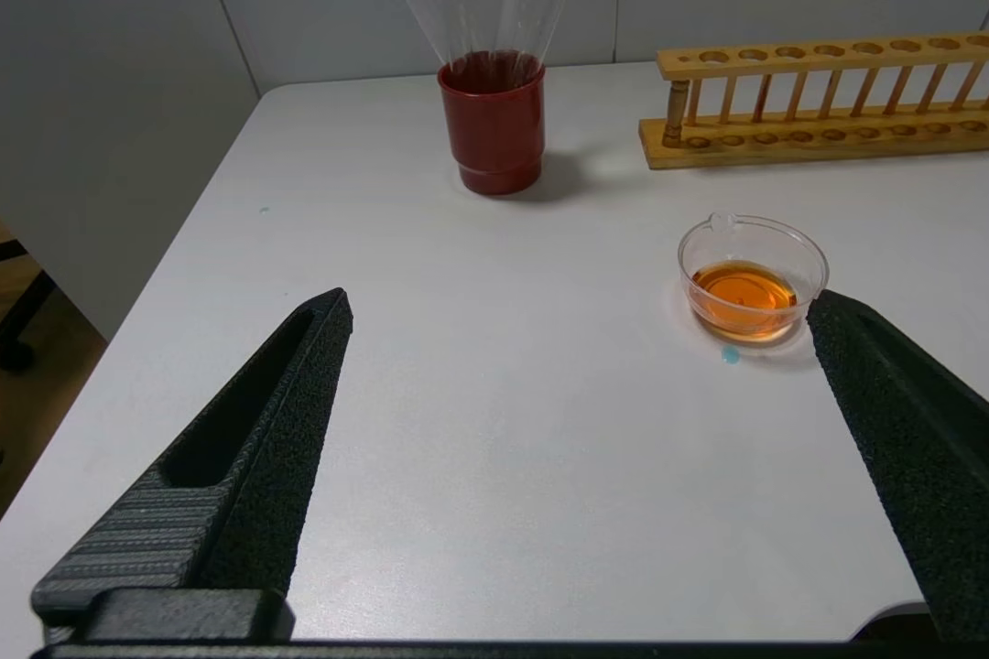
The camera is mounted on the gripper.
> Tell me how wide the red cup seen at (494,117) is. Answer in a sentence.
The estimated width of the red cup seen at (494,117) is 2.9in.
